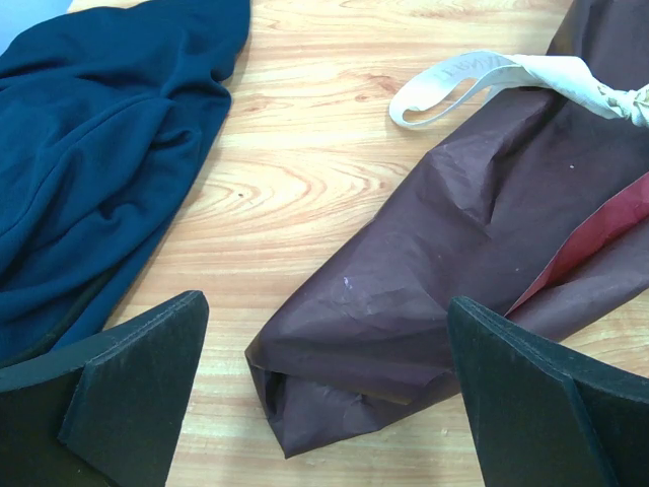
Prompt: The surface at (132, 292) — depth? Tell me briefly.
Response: The surface at (132, 292) sits 24.4 cm from the camera.

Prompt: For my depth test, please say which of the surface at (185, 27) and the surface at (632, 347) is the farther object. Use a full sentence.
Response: Of the two, the surface at (185, 27) and the surface at (632, 347), the farther is the surface at (185, 27).

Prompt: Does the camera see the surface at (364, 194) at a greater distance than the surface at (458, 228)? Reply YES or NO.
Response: YES

